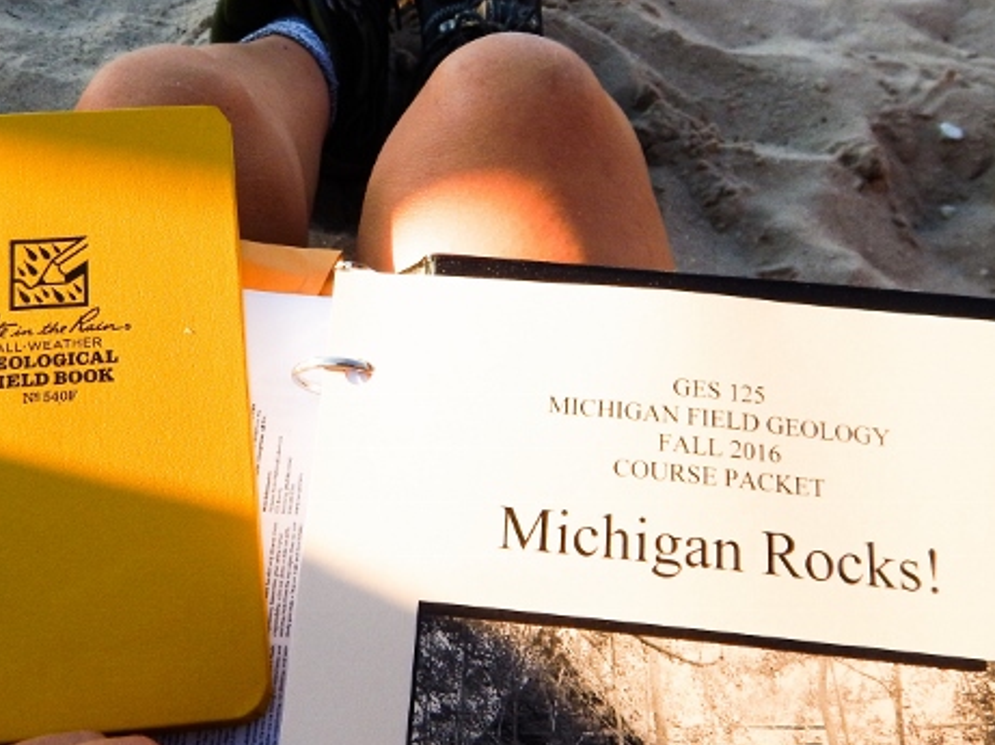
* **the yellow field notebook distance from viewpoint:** 42.1cm
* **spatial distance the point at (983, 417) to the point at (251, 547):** 21.2cm
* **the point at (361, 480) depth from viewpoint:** 40.7cm
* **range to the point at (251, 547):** 41.1cm
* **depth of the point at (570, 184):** 55.0cm
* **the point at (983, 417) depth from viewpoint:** 40.8cm
